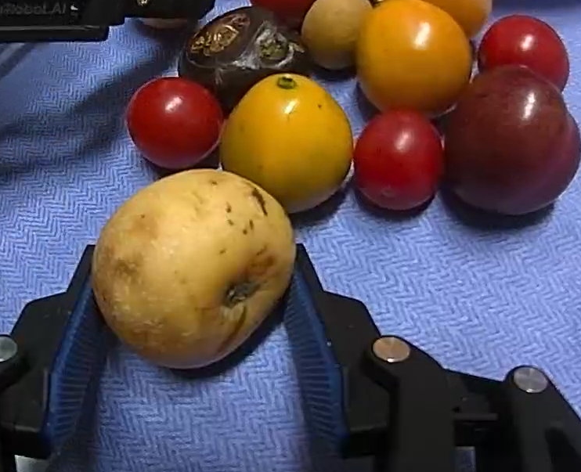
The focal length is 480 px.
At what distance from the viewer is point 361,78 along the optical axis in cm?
14.2

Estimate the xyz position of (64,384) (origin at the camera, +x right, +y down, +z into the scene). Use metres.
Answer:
(-0.038, 0.028, 0.075)

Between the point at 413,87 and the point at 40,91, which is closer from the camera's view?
the point at 413,87

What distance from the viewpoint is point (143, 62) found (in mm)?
185

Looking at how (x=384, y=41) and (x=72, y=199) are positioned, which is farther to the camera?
(x=72, y=199)

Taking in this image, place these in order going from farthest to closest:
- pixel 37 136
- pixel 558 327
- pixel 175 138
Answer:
pixel 37 136, pixel 175 138, pixel 558 327

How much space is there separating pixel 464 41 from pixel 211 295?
0.341ft

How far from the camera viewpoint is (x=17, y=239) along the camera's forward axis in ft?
0.485

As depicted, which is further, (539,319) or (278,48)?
(278,48)

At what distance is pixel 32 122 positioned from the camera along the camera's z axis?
0.177 m

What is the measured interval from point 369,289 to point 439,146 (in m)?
0.043

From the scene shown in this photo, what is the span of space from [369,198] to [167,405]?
0.257ft

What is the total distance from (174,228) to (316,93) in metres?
0.059

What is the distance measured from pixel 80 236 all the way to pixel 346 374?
0.105 m

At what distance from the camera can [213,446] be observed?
11.4cm

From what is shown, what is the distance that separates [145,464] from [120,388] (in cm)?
2.3

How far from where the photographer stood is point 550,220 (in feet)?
0.430

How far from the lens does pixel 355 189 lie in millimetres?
146

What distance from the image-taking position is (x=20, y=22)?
10.8 centimetres

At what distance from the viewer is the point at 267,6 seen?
0.166 meters

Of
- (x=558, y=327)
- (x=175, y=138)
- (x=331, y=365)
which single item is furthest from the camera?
(x=175, y=138)

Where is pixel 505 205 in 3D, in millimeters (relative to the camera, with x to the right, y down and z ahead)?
(59, -6, 122)

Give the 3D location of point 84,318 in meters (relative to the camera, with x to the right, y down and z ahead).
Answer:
(-0.042, 0.019, 0.094)
